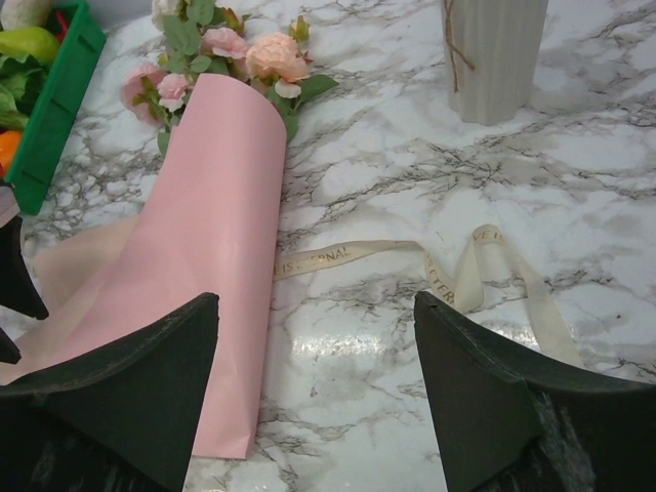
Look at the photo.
The point at [408, 441] sits 33.7 centimetres from the camera.
The point at [574, 319] sits 33.1 centimetres from the camera.
The point at [303, 149] sits 47.7 centimetres from the camera.
The point at [211, 91] sits 42.7 centimetres from the camera.
The point at [486, 454] sits 8.0 centimetres from the camera.
The point at [454, 207] sits 39.6 centimetres from the camera.
In camera coordinates, the point at [212, 223] has a depth of 40.0 centimetres.
In the real scene, the point at [303, 149] and the point at [486, 454] are separated by 43.2 centimetres, point to point.
